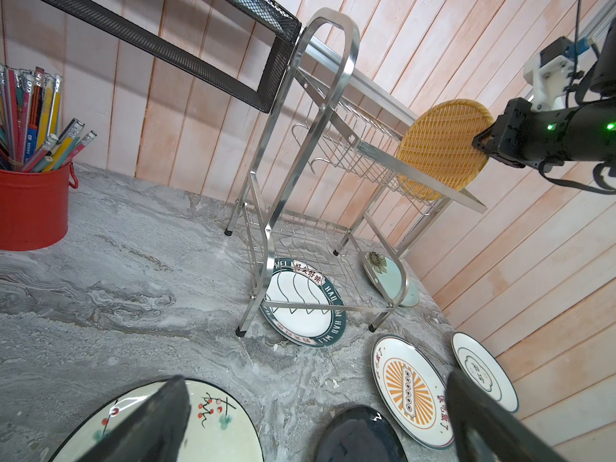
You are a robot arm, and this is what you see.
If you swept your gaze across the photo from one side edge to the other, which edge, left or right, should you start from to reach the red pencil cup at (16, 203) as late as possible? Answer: right
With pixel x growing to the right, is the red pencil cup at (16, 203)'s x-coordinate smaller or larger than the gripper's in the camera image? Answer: smaller
